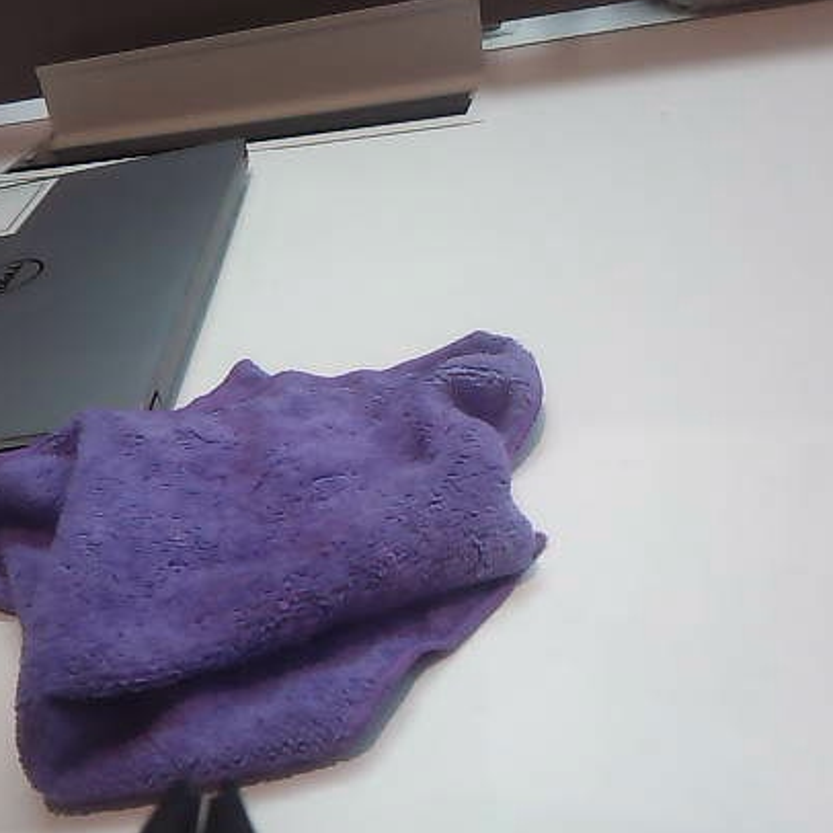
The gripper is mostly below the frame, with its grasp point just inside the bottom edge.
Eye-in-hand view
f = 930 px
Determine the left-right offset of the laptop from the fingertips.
Close to 0.129 metres to the left.
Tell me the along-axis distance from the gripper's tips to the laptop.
The laptop: 0.383 metres.
